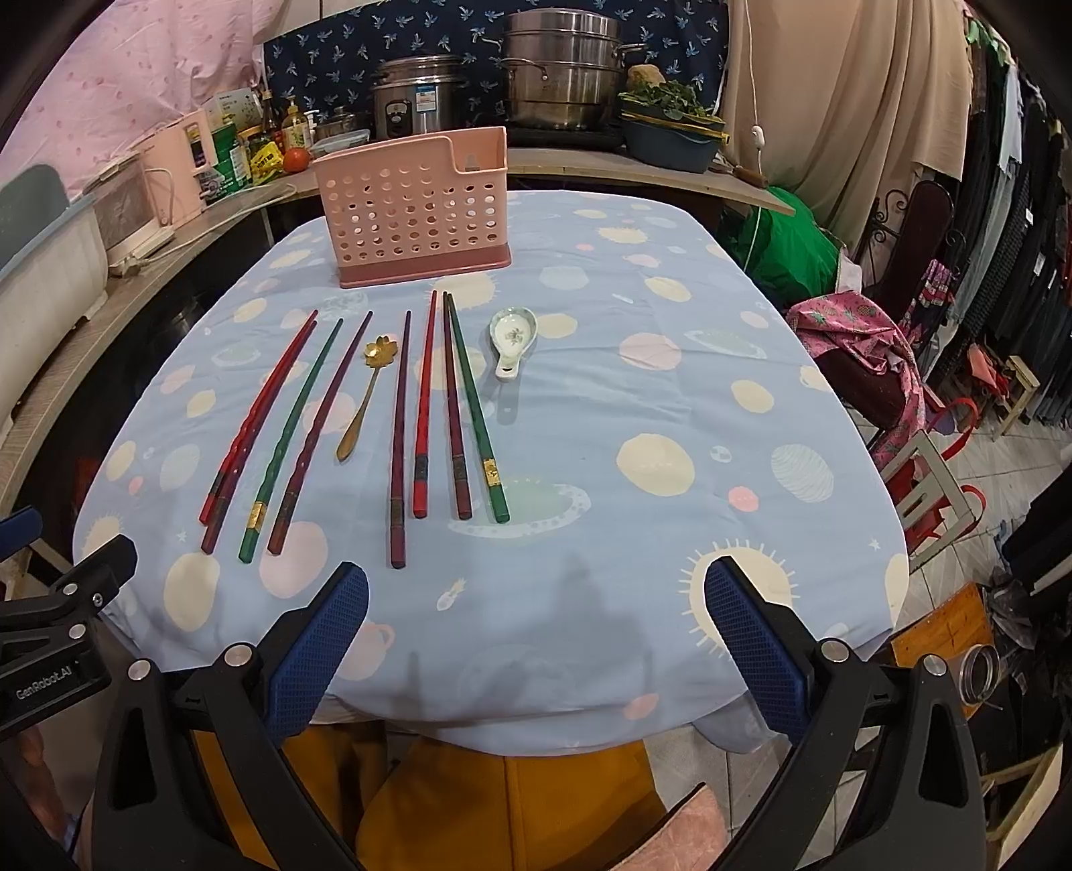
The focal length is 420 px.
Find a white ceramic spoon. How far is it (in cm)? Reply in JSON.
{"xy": [510, 338], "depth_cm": 31.4}
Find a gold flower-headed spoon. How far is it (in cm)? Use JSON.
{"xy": [365, 396], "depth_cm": 27.8}
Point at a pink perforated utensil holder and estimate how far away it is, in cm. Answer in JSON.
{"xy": [416, 208], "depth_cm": 33.2}
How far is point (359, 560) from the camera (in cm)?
19.9
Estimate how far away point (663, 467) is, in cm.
24.0
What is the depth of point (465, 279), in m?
0.38
